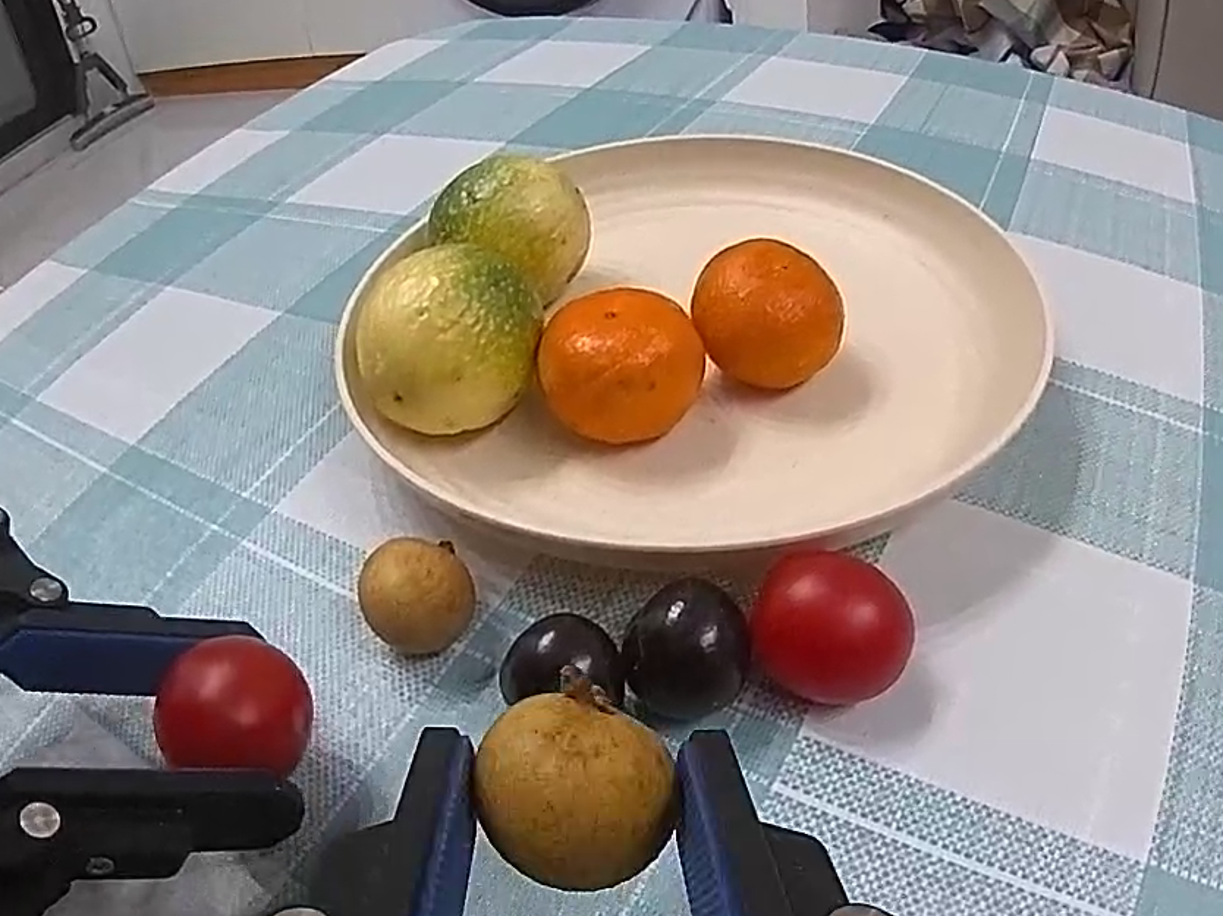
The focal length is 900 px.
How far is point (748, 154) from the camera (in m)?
0.319
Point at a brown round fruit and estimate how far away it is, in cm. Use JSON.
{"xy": [572, 800], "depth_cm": 11.3}
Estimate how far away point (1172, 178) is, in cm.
34.2
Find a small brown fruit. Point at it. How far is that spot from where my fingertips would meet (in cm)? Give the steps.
Where the fingertips would meet: at (579, 788), depth ≈ 12.9 cm
Small brown fruit: at (414, 594), depth ≈ 19.1 cm
Forward = object depth - fingertip depth = 19.1 - 12.9 = 6.2 cm
Right of the fingertips ≈ -3.5 cm
Down from the fingertips ≈ -2.5 cm
Straight-line distance = sqrt(forward^2 + right^2 + down^2) = sqrt(6.2^2 + (-3.5)^2 + (-2.5)^2) = 7.5 cm
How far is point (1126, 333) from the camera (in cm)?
26.1
